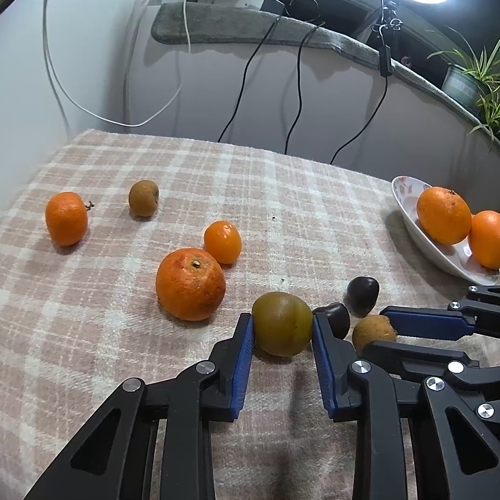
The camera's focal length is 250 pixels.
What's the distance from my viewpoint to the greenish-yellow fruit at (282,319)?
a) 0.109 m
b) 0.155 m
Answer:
a
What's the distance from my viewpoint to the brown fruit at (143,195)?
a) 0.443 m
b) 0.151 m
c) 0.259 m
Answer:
b
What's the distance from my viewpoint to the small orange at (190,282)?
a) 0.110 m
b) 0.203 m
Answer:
a
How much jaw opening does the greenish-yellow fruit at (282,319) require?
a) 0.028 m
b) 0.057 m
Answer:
a
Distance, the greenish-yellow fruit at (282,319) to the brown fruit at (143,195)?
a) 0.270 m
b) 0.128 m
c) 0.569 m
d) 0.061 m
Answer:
b
